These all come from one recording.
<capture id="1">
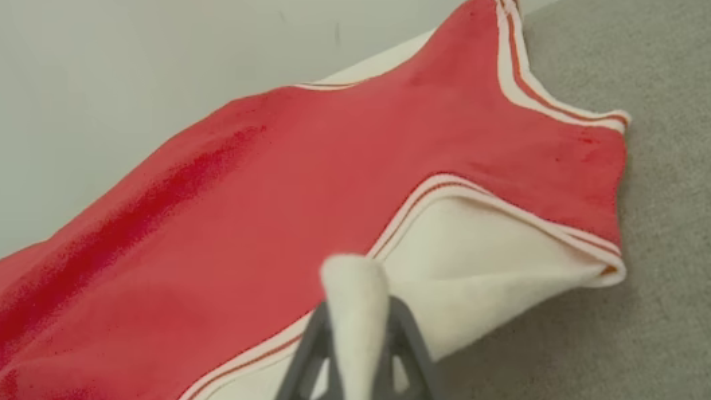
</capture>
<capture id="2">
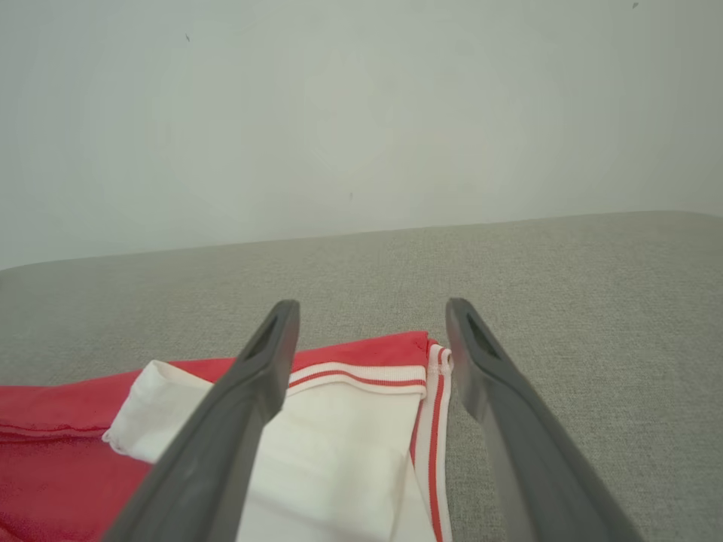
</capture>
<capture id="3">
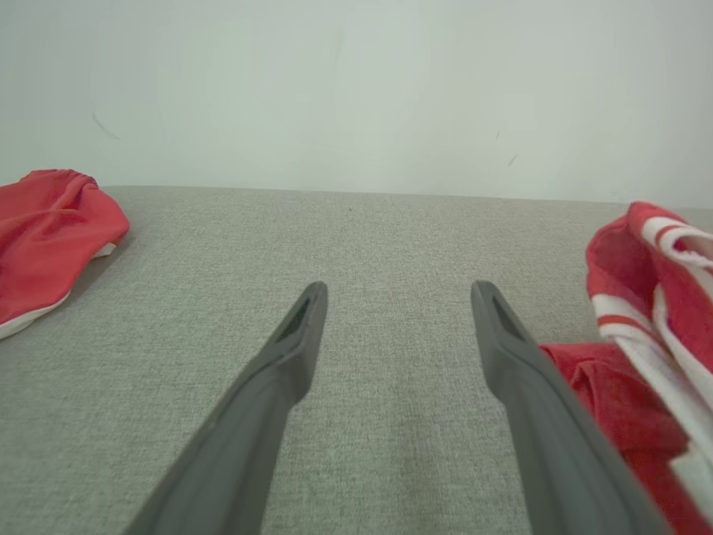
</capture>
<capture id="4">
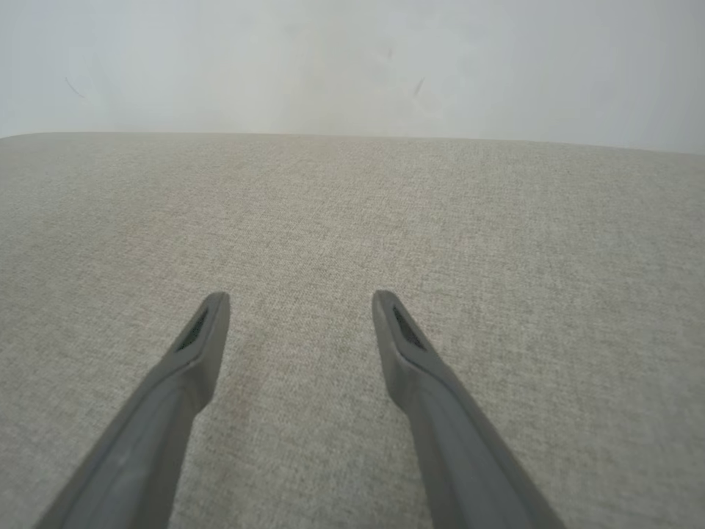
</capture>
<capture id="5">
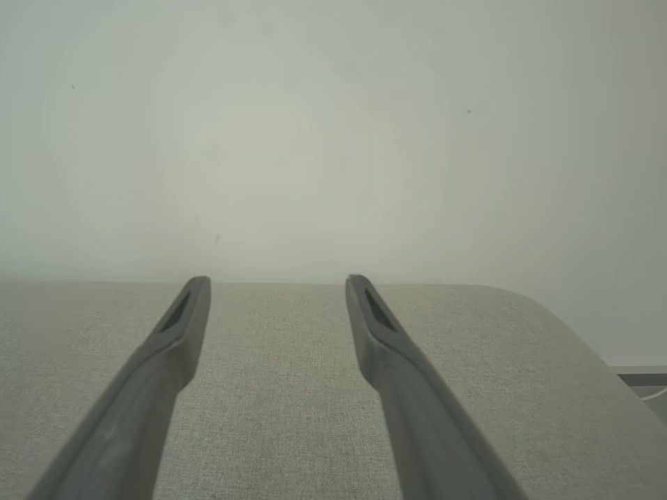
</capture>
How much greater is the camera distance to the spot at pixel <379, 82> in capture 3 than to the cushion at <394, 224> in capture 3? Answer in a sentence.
The spot at pixel <379, 82> in capture 3 is farther from the camera than the cushion at <394, 224> in capture 3 by 149 mm.
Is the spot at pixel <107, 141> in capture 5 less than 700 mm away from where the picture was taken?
Yes
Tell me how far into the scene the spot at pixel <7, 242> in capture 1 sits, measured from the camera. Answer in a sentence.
The distance from the camera to the spot at pixel <7, 242> in capture 1 is 688 mm.
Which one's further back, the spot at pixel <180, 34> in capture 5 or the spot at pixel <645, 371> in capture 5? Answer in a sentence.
Looking at the spot at pixel <180, 34> in capture 5 and the spot at pixel <645, 371> in capture 5, the one further back is the spot at pixel <645, 371> in capture 5.
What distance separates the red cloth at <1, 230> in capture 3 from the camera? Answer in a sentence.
The camera depth at the red cloth at <1, 230> in capture 3 is 212 mm.
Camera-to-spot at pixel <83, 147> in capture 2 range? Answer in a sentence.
The distance between the lens and the spot at pixel <83, 147> in capture 2 is 597 mm.
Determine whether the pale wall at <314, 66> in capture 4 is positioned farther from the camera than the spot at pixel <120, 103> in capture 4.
No
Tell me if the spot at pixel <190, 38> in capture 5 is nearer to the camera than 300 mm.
No
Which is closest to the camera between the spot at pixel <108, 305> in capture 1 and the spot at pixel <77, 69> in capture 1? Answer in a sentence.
Between the spot at pixel <108, 305> in capture 1 and the spot at pixel <77, 69> in capture 1, the one more in the foreground is the spot at pixel <108, 305> in capture 1.
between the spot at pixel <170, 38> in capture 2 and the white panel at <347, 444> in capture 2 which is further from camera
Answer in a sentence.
Comparing the spot at pixel <170, 38> in capture 2 with the white panel at <347, 444> in capture 2, the object at greater depth is the spot at pixel <170, 38> in capture 2.
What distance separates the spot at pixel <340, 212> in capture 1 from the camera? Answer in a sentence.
The distance from the camera to the spot at pixel <340, 212> in capture 1 comes out to 257 mm.
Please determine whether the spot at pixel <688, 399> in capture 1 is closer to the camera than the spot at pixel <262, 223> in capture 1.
Yes
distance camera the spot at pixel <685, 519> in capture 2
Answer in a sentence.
Along the camera's viewing axis, the spot at pixel <685, 519> in capture 2 is 134 mm out.
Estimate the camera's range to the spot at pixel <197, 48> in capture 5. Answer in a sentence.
The distance from the camera to the spot at pixel <197, 48> in capture 5 is 411 mm.
